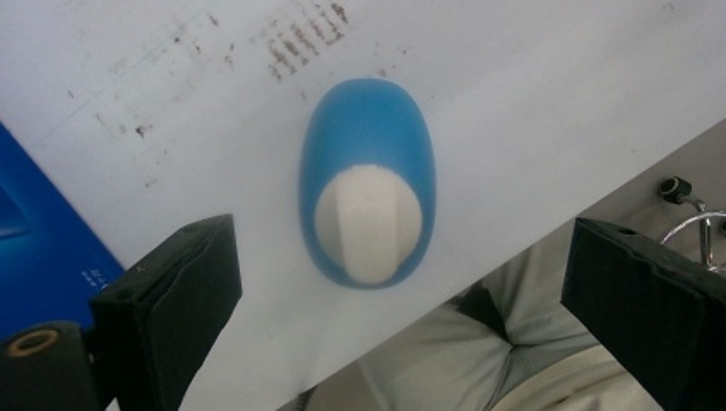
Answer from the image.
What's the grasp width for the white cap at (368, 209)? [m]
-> 0.031 meters.
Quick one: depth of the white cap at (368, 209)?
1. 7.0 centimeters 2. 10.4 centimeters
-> 2.
